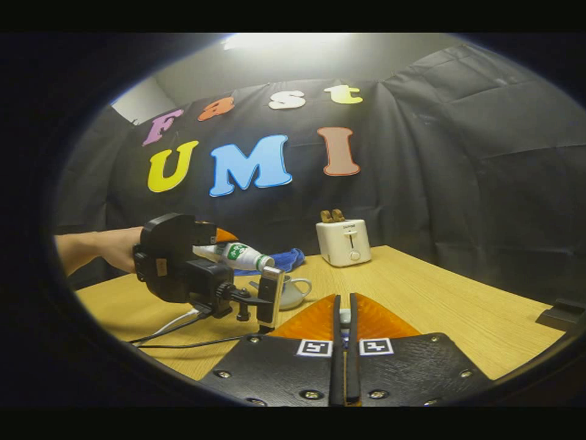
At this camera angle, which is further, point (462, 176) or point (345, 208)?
point (345, 208)

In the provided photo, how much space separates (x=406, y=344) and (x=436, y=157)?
2.398ft

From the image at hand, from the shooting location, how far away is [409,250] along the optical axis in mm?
653

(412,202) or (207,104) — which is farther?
(207,104)

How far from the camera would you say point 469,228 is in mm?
422

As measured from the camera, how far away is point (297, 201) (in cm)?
77.0

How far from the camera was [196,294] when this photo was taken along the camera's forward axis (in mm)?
185

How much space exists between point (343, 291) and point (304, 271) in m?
0.221

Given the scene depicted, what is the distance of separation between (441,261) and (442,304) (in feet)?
1.449

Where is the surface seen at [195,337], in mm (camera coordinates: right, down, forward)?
(-168, 202, 224)

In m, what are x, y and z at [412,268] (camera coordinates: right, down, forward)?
(0.284, 0.135, 0.391)

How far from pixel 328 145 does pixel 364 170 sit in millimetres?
197

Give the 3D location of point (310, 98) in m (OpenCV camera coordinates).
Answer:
(0.052, -0.729, 0.836)

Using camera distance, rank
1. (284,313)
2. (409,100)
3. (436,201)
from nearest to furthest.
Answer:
1. (284,313)
2. (436,201)
3. (409,100)

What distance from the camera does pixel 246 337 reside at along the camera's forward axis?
0.072 m

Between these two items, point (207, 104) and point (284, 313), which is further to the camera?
point (207, 104)

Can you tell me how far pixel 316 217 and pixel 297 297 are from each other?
488 millimetres

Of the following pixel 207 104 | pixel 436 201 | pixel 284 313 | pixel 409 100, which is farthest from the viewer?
pixel 207 104

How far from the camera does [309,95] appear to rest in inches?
33.14

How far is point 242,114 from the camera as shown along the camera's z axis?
0.854m

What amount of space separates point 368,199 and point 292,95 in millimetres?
765

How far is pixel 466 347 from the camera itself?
9.2 centimetres

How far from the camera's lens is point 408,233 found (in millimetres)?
658
